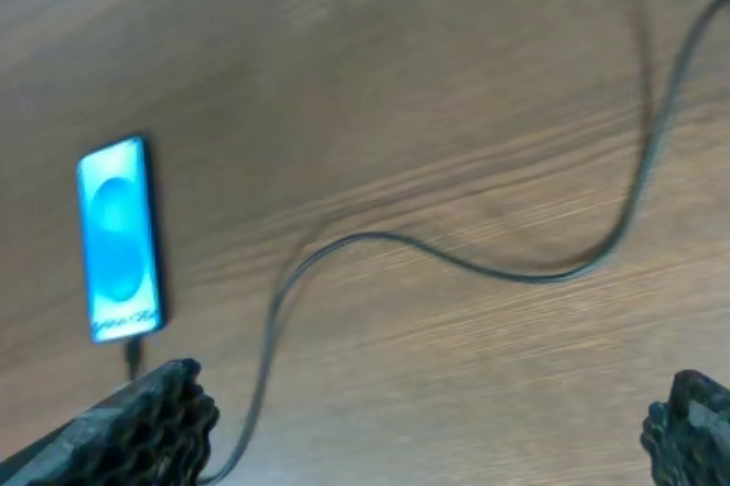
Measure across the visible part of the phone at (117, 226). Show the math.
Actual size ~ 15.5 cm
Edges: (109, 147), (128, 334)
Size in pixels = sqrt((128 - 109)**2 + (334 - 147)**2) = 188 px
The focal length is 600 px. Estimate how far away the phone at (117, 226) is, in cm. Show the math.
Depth = focal length * actual size / size in pixels = 600 * 15.5 / 188 = 49.5 cm
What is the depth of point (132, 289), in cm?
47.4
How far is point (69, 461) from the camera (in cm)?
6.2
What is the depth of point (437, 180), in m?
0.40
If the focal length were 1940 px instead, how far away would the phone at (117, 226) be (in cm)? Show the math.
Depth = focal length * actual size / size in pixels = 1940 * 15.5 / 188 = 159.9 cm
